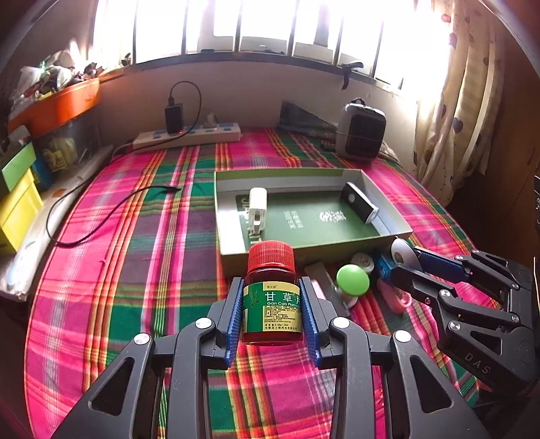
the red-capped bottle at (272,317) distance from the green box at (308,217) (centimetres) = 19.9
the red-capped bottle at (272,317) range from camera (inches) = 3.6
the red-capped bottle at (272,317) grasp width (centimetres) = 2.9
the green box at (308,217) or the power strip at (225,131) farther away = power strip
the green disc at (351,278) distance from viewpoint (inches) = 7.0
